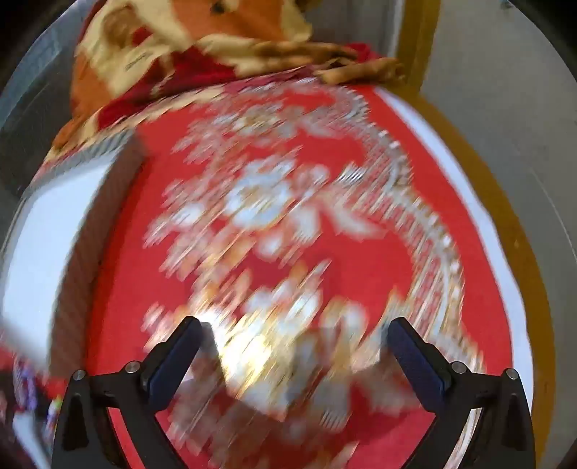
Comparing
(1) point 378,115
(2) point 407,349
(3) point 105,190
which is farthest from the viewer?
(1) point 378,115

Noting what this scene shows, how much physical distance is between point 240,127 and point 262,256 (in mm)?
146

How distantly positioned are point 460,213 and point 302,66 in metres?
0.304

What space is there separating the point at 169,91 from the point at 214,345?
365 mm

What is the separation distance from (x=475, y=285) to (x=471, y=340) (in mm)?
41

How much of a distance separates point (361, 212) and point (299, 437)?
0.143 metres

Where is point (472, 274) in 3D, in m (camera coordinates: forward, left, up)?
(0.119, -0.133, -0.025)

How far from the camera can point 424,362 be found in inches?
2.51

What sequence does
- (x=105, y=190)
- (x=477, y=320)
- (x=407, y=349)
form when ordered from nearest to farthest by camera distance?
(x=407, y=349) < (x=477, y=320) < (x=105, y=190)

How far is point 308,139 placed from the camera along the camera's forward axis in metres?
0.189

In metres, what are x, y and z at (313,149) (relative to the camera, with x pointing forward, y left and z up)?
(0.182, -0.021, 0.074)

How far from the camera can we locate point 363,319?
11.0 cm

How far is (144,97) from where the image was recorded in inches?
10.22

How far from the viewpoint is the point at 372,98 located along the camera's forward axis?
242 millimetres

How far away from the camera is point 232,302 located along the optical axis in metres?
0.118

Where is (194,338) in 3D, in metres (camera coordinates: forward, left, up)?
(0.096, 0.047, -0.051)

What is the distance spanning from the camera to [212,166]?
0.577 feet

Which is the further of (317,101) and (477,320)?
(317,101)

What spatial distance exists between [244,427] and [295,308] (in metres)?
0.073

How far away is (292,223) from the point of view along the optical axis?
14.3 cm

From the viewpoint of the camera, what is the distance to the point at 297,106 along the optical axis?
0.225 m

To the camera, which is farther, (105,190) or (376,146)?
(376,146)

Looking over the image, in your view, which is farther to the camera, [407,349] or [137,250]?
[137,250]
